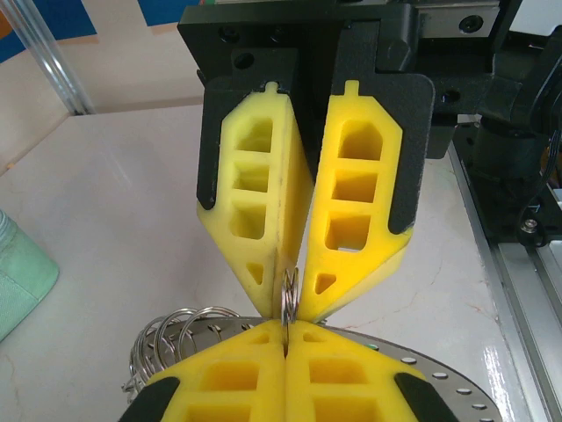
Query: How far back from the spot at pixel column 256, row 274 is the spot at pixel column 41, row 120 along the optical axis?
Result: approximately 60.6 centimeters
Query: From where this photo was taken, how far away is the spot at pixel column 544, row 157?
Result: approximately 33.9 centimeters
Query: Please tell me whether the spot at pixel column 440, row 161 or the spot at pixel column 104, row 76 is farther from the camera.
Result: the spot at pixel column 104, row 76
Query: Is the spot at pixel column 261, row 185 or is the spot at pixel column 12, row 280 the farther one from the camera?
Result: the spot at pixel column 12, row 280
